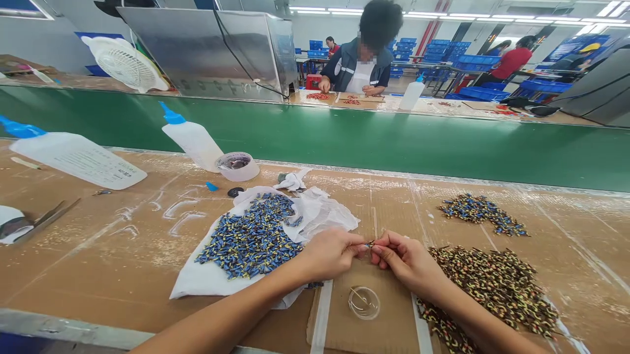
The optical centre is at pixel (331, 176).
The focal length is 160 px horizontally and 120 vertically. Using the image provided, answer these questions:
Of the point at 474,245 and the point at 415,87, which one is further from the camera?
the point at 415,87

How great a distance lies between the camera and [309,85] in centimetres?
390.6

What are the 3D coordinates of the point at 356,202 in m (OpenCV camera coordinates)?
(0.058, 0.080, 0.363)

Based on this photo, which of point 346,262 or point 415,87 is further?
point 415,87

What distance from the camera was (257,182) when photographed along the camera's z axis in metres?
0.416

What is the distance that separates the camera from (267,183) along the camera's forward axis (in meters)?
0.409

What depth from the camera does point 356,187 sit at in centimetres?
40.2

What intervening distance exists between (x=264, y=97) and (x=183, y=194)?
90.7 centimetres

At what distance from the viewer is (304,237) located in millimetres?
289

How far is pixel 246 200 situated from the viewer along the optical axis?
1.148 feet

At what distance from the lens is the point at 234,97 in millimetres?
988

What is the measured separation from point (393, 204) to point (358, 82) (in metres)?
1.375

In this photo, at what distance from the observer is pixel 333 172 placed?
44.6 cm

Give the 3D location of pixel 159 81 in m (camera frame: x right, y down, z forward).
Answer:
(-1.243, -0.915, 1.123)

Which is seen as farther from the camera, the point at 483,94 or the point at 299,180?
the point at 483,94

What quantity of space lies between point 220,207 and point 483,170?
2.923ft

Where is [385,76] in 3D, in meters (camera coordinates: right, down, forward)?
(0.418, -1.028, 1.202)

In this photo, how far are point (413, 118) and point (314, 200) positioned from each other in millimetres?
883

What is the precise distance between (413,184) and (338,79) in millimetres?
1380

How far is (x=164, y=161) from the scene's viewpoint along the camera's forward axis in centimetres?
50.2

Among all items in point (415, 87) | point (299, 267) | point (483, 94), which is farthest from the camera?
point (483, 94)

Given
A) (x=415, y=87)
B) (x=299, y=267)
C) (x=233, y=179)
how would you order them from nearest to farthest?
(x=299, y=267) < (x=233, y=179) < (x=415, y=87)

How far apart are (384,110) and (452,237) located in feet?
2.976
